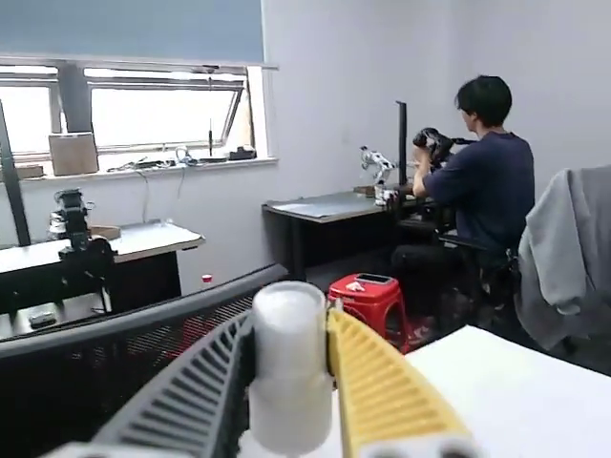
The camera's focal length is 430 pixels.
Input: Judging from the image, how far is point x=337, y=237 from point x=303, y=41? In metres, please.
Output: ~1.22 metres.
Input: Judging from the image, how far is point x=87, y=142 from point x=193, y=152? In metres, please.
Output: ~0.58 metres.
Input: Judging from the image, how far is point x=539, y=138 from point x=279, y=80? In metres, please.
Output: ~1.74 metres.
